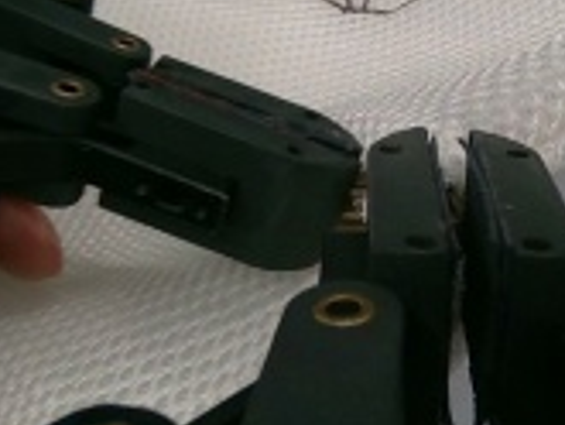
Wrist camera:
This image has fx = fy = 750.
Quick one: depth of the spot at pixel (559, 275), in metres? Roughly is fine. 0.07 metres
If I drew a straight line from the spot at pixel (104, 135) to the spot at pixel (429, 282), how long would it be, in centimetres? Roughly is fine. 7 centimetres
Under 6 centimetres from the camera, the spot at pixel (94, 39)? no
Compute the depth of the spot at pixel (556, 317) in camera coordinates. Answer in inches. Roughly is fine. 3 inches
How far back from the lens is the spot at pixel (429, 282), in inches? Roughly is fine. 3 inches
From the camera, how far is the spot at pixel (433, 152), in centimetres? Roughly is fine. 10 centimetres
